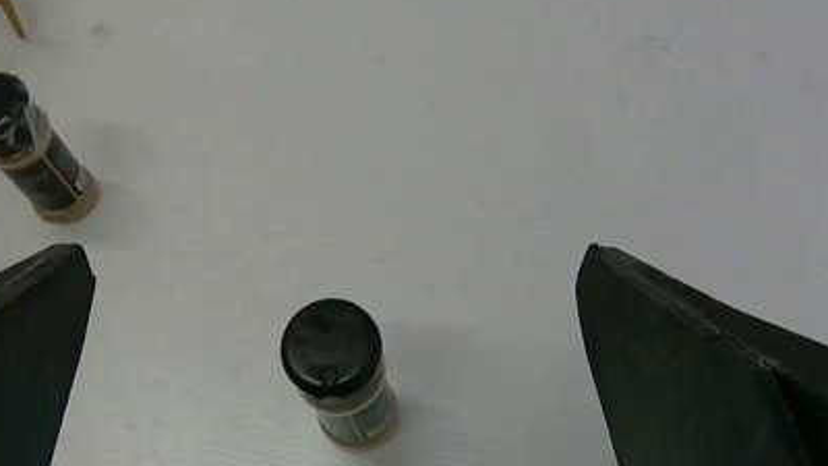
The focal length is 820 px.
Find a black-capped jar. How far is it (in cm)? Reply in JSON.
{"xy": [332, 359], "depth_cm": 32.1}
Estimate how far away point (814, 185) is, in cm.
44.0
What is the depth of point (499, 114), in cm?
49.3
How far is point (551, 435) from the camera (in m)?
0.390
